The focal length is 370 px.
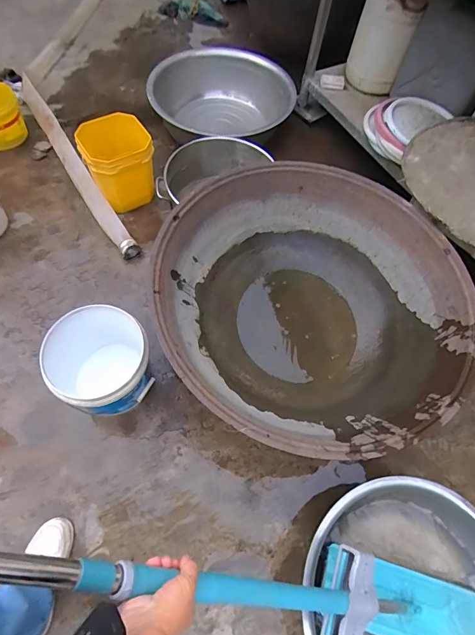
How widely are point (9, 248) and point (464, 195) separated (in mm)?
1521

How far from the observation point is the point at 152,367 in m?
1.18

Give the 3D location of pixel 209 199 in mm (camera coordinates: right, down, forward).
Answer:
(-82, -346, 1065)

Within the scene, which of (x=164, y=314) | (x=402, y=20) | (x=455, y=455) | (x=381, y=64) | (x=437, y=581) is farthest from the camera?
(x=381, y=64)

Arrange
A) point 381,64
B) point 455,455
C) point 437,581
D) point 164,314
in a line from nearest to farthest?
point 164,314
point 437,581
point 455,455
point 381,64

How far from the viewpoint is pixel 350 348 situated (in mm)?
1140

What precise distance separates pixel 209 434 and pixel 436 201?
3.086 ft

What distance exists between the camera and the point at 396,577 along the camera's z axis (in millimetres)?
928

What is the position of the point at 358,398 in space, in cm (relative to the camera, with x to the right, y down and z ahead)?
(33.4, 22.1, 102.7)

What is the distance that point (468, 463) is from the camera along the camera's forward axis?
115.1cm

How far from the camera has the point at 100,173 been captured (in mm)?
1280

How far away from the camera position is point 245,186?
3.630 feet

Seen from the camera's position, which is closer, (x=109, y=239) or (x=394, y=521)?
(x=394, y=521)

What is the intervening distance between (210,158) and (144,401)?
898mm

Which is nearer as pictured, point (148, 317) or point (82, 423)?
point (82, 423)

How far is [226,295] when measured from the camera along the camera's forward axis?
1147 mm

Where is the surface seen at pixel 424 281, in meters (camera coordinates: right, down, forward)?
(0.544, -0.107, 1.084)

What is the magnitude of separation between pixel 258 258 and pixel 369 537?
862mm

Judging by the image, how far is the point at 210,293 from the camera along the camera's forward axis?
111.9 centimetres

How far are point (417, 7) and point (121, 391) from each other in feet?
5.43

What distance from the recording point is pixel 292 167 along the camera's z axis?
1.12 metres

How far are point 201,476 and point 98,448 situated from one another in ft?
1.02

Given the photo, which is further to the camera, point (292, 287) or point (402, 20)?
point (402, 20)
